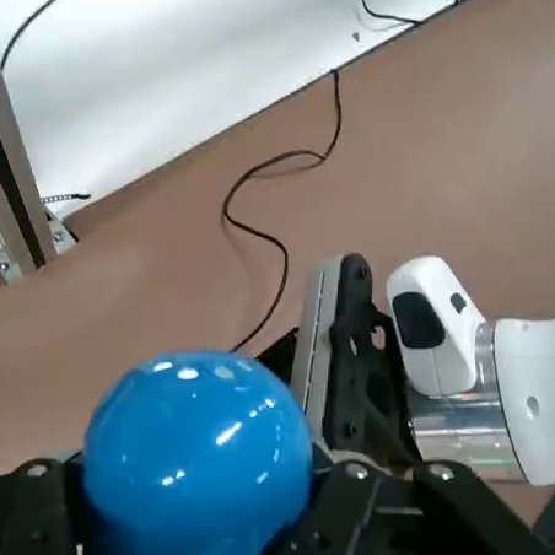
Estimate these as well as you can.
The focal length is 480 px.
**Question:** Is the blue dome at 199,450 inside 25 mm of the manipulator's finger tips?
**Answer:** no

